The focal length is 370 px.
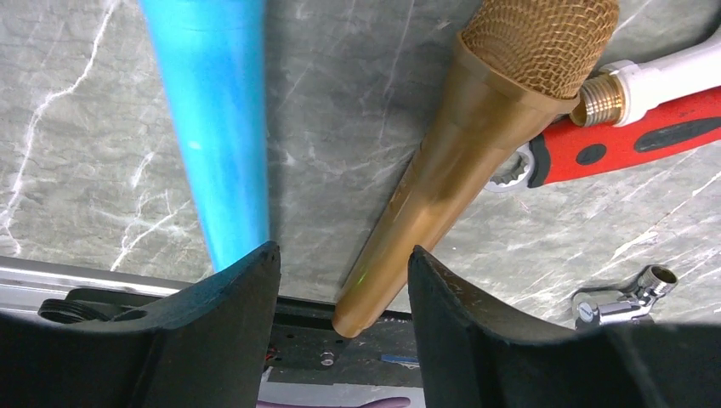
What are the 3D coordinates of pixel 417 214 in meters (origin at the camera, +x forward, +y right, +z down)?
(0.173, 0.027, 0.004)

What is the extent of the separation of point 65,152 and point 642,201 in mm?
323

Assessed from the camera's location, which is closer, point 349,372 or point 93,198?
point 93,198

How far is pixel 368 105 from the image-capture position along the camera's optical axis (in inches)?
6.59

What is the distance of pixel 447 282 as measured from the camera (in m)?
0.100

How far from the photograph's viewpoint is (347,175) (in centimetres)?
19.4

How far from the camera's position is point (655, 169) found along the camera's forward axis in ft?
0.689

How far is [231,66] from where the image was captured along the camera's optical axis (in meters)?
0.126

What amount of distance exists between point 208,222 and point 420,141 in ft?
0.363

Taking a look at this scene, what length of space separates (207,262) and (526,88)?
0.204 m

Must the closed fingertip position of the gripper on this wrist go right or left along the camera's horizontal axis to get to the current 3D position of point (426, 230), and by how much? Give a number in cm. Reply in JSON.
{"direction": "right", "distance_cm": 3.8}

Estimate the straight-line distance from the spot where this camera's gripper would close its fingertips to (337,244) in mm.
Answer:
83

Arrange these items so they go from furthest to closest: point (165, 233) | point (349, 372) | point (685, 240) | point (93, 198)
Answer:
point (349, 372) → point (685, 240) → point (165, 233) → point (93, 198)

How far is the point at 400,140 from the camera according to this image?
0.597 ft

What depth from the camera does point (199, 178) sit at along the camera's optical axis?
0.515 feet

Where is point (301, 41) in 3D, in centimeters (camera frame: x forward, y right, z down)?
(14.6, -2.3, -6.6)

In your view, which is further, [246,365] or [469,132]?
[469,132]

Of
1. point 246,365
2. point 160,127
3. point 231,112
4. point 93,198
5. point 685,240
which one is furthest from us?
point 685,240

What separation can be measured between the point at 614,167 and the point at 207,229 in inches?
8.20

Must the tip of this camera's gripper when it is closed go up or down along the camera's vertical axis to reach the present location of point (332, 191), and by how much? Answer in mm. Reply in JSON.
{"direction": "up", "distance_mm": 25}

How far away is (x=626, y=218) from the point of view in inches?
9.36

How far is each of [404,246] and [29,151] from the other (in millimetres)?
183

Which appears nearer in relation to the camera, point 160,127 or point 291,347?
point 160,127

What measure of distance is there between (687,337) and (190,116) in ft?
0.477

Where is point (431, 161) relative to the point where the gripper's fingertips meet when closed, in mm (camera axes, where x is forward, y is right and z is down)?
(6, 37, -36)

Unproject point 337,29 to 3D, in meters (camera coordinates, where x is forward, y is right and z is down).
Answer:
(0.144, -0.008, -0.070)

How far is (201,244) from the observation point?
8.73 inches
